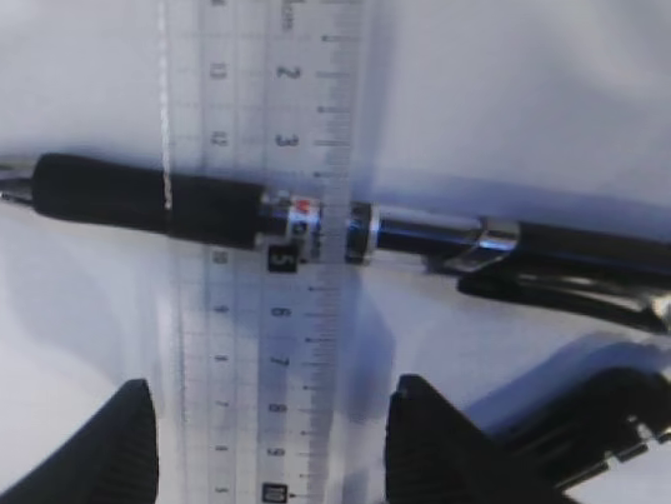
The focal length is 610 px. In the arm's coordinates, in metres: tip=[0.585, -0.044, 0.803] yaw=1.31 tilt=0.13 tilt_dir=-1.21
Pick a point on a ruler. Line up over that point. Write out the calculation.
Ruler: pixel (259, 61)
Where the gripper would land: (267, 394)
Offset right in the image: about -0.002 m
Offset up in the image: about 0.062 m
Image right, in the arm's axes = (cos(yaw), sin(yaw)) = (cos(1.31), sin(1.31)) = (0.258, 0.966)
Image up, in the arm's axes = (-sin(yaw), cos(yaw)) = (-0.966, 0.258)
Move = offset right * image right + offset up * image up = -0.002 * (0.258, 0.966) + 0.062 * (-0.966, 0.258) = (-0.060, 0.014) m
New position = tip + move = (0.585, -0.044) + (-0.060, 0.014) = (0.525, -0.030) m
Distance to move = sqrt((-0.060)^2 + 0.014^2) = 0.062 m
Lined up to begin with (within 0.02 m)? 0.062 >= 0.02, so no
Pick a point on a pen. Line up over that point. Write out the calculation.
Pen: pixel (594, 274)
Where the gripper would land: (267, 394)
Offset right in the image: about 0.055 m
Offset up in the image: about 0.030 m
Image right, in the arm's axes = (cos(yaw), sin(yaw)) = (cos(1.31), sin(1.31)) = (0.258, 0.966)
Image up, in the arm's axes = (-sin(yaw), cos(yaw)) = (-0.966, 0.258)
Move = offset right * image right + offset up * image up = 0.055 * (0.258, 0.966) + 0.030 * (-0.966, 0.258) = (-0.015, 0.061) m
New position = tip + move = (0.585, -0.044) + (-0.015, 0.061) = (0.570, 0.017) m
Distance to move = sqrt((-0.015)^2 + 0.061^2) = 0.063 m
Lined up to begin with (within 0.02 m)? 0.063 >= 0.02, so no
